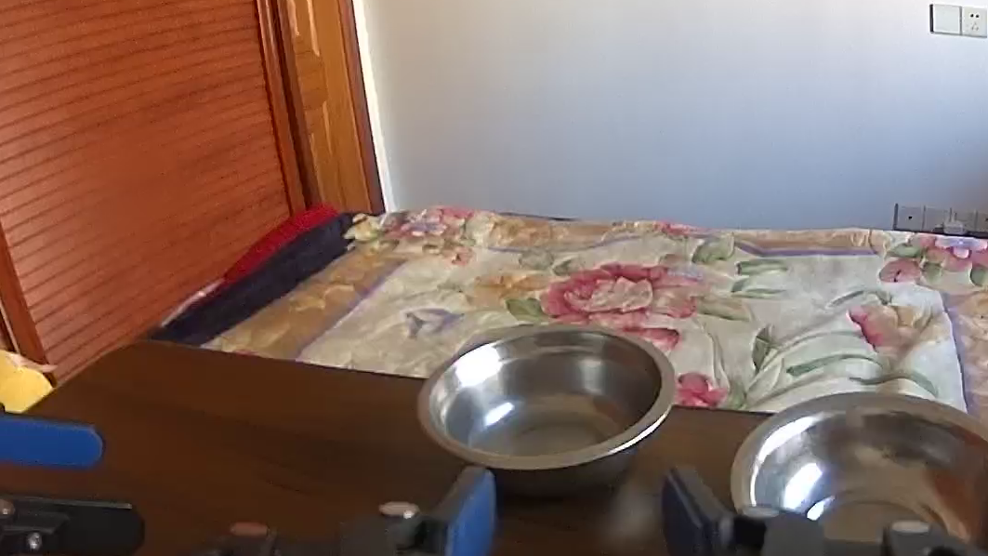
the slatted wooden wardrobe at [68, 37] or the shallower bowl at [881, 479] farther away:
the slatted wooden wardrobe
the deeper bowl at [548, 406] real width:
5 inches
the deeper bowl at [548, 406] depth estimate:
15 inches
